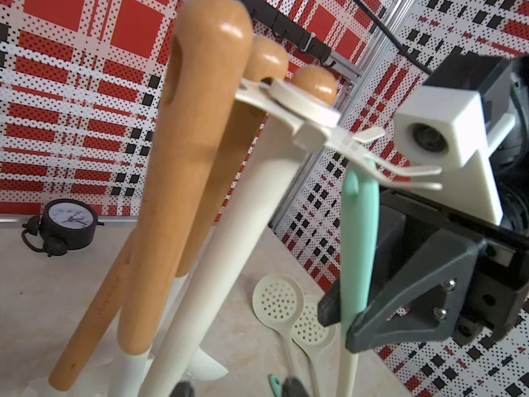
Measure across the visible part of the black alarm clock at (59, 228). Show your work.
Actual size ≈ 8.8 cm
Edges: (51, 201), (67, 250)
Size in the image = √((67 - 51)² + (250 - 201)²) = 52 px
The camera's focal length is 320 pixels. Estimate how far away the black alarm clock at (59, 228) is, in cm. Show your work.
Distance = focal length × actual size / size in the image = 320 × 8.8 / 52 = 54.2 cm
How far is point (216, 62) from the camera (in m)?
0.076
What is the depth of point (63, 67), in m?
0.484
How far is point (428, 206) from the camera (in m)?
0.208
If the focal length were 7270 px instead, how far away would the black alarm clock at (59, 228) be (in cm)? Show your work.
Distance = focal length × actual size / size in the image = 7270 × 8.8 / 52 = 1230.3 cm
